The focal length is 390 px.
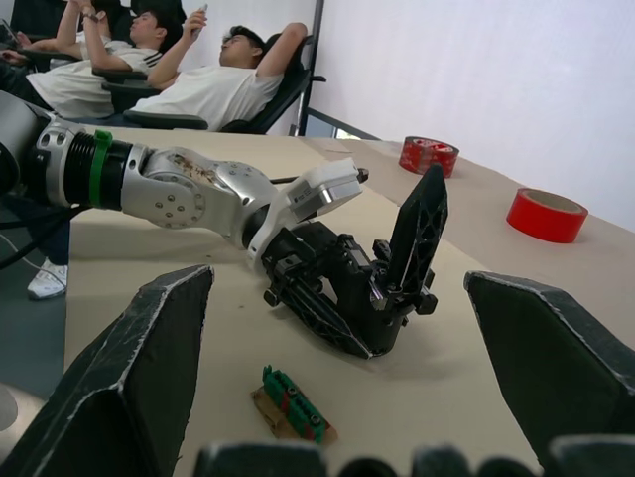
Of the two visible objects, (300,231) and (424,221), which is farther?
(300,231)

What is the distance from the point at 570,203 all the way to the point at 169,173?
21.72 inches

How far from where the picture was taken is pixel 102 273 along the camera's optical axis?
11.49 inches

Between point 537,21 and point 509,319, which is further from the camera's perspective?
point 537,21

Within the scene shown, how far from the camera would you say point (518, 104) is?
923 mm

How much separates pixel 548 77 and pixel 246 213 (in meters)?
0.866

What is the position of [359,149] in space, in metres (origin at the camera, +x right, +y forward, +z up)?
(0.080, 0.810, 0.178)

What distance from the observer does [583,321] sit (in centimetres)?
6.9

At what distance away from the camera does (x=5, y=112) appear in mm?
261

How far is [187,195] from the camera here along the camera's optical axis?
1.006ft

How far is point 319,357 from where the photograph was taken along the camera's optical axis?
0.838 ft

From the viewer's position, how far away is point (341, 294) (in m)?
0.264

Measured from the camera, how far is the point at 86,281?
11.07 inches

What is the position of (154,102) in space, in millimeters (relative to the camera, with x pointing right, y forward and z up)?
(-534, 1232, 423)

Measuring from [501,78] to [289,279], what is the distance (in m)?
0.922

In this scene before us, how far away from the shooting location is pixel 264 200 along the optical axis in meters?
0.317

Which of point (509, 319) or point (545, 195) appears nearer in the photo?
point (509, 319)

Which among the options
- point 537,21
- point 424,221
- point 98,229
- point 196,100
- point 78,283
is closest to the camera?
point 424,221

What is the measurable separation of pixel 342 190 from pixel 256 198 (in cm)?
8.4

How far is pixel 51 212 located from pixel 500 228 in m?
0.533

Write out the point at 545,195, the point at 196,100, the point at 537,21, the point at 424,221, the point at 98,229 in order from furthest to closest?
the point at 196,100
the point at 537,21
the point at 545,195
the point at 98,229
the point at 424,221

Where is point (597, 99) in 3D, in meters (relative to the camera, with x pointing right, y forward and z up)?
(0.574, 0.803, 0.282)

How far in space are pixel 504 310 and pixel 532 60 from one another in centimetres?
101.4
